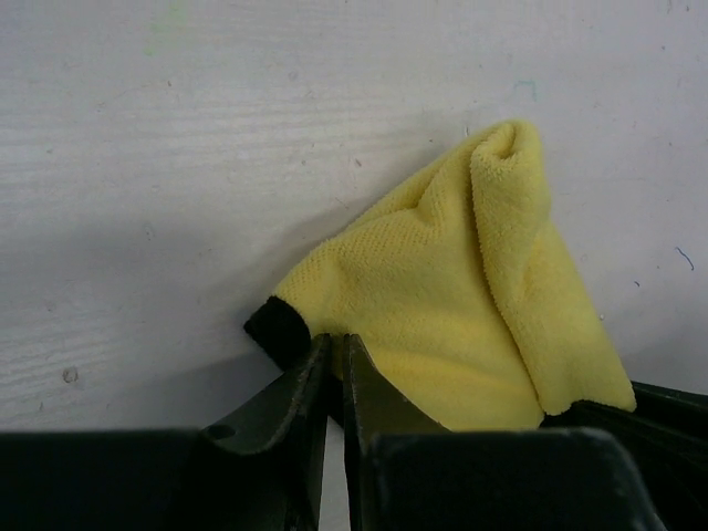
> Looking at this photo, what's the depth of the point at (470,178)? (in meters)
0.143
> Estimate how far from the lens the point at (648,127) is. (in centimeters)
21.9
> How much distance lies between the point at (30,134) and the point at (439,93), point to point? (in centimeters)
13.2
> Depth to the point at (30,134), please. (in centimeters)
11.3
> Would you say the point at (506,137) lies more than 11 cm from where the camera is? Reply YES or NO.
YES
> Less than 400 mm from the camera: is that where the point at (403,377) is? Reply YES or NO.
YES
